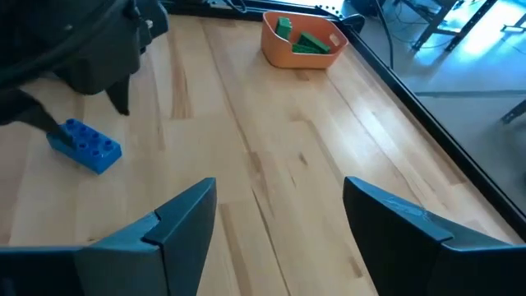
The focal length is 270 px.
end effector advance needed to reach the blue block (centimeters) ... 15.1
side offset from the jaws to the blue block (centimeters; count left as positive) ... 17.6
